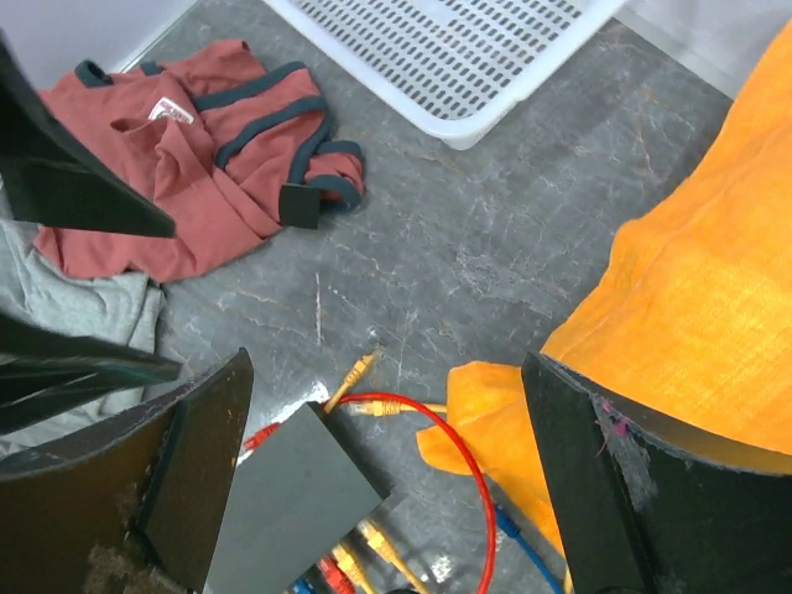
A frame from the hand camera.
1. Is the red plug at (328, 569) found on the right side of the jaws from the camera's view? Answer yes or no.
No
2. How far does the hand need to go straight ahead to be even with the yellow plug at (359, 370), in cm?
That'd be 14.1 centimetres.
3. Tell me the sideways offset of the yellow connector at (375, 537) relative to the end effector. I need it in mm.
Looks like 12 millimetres to the left.
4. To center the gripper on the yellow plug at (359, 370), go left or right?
Confirmed: left.
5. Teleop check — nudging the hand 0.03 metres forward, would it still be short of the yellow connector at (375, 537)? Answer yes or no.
No
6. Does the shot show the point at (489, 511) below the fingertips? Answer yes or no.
Yes.
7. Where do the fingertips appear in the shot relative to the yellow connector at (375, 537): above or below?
In the shot, the fingertips are above the yellow connector at (375, 537).
